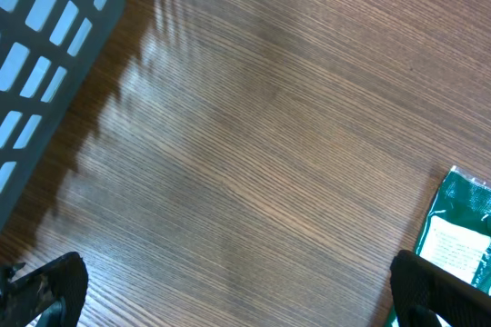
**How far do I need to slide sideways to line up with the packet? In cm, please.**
19.7 cm right

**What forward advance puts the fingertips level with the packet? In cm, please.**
12.3 cm

